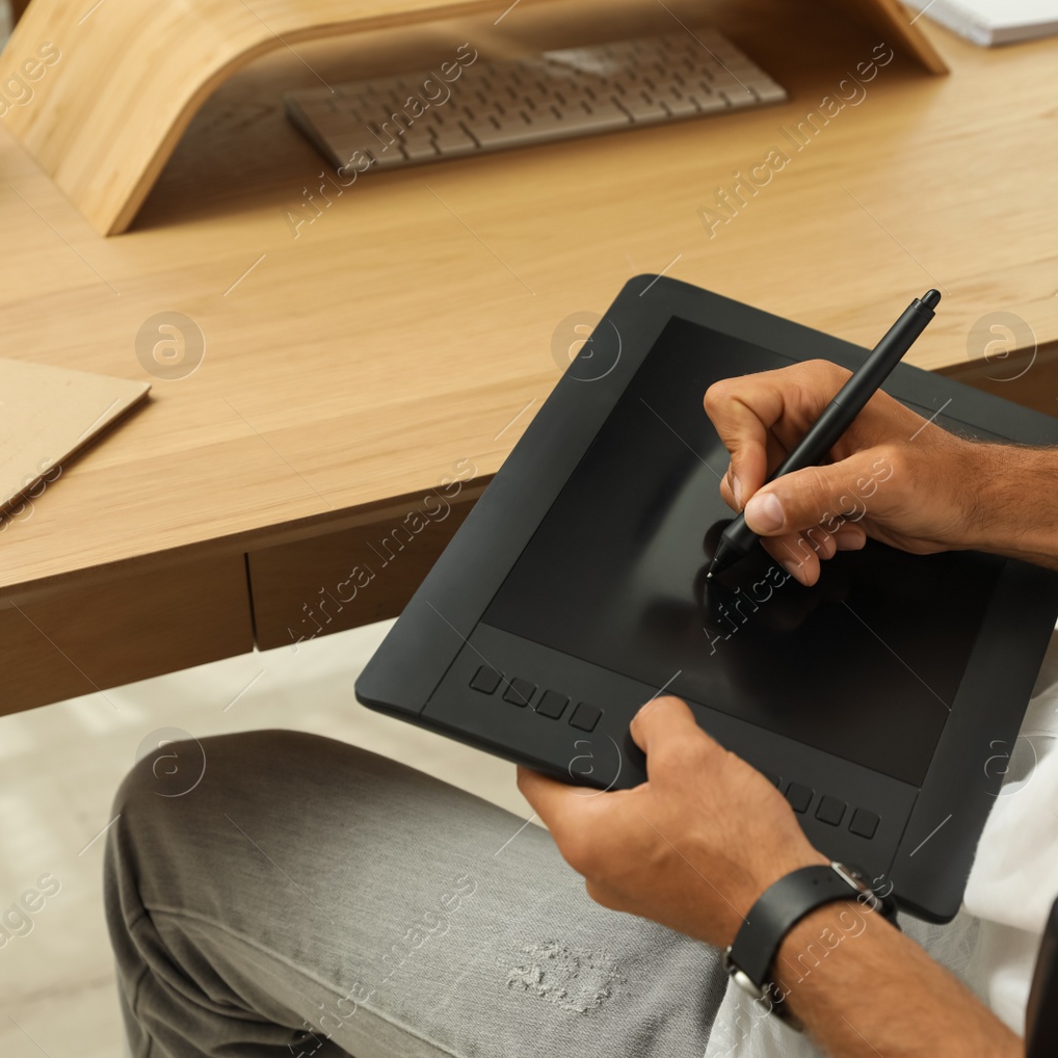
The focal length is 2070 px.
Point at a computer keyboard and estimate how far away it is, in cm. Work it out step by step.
Pixel: (530, 100)
Opposite edges: (300, 125), (779, 85)
Size in pixels = sqrt((779 - 300)^2 + (125 - 85)^2) = 481 px
Physical size ≈ 26.2 cm
Distance from the camera = focal length * physical size / size in pixels = 2070 * 26.2 / 481 = 112.8 cm
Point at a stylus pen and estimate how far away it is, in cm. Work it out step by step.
Pixel: (838, 416)
Opposite edges: (708, 576), (937, 293)
Size in pixels = sqrt((937 - 708)^2 + (576 - 293)^2) = 364 px
Physical size ≈ 15.3 cm
Distance from the camera = focal length * physical size / size in pixels = 2070 * 15.3 / 364 = 87.0 cm
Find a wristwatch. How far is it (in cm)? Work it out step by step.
Pixel: (783, 920)
Opposite edges: (732, 980), (854, 870)
Size in pixels = sqrt((854 - 732)^2 + (980 - 870)^2) = 164 px
Physical size ≈ 6.2 cm
Distance from the camera = focal length * physical size / size in pixels = 2070 * 6.2 / 164 = 78.3 cm
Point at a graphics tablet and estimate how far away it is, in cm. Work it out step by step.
Pixel: (740, 645)
Opposite edges: (480, 501), (1014, 731)
Size in pixels = sqrt((1014 - 480)^2 + (731 - 501)^2) = 581 px
Physical size ≈ 23.4 cm
Distance from the camera = focal length * physical size / size in pixels = 2070 * 23.4 / 581 = 83.4 cm
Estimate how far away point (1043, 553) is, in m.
0.911
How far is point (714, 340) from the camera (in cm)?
94.3
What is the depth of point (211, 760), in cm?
94.2
